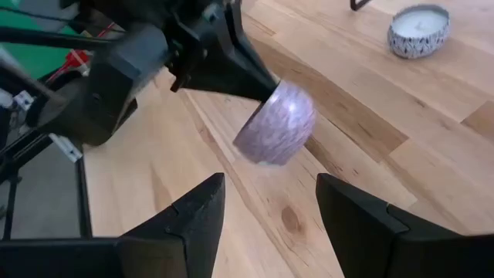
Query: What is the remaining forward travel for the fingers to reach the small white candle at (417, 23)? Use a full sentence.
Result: To be level with the small white candle at (417, 23), the gripper must still advance 22.9 cm.
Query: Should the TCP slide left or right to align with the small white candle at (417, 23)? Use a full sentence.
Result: To reach the small white candle at (417, 23), the hand has to go right.
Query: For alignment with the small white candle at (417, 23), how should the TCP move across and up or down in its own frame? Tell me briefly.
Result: Shift 18.6 cm to the right and 8.1 cm up.
